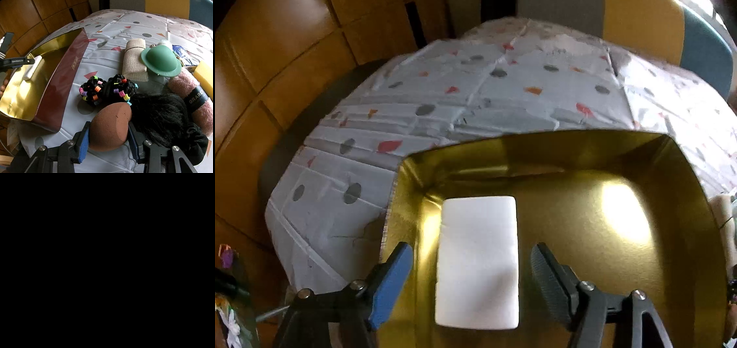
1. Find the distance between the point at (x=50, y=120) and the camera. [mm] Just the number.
111
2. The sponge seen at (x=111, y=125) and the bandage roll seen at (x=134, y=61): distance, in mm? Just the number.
112
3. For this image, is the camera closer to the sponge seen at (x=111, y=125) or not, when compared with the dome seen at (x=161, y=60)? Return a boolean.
true
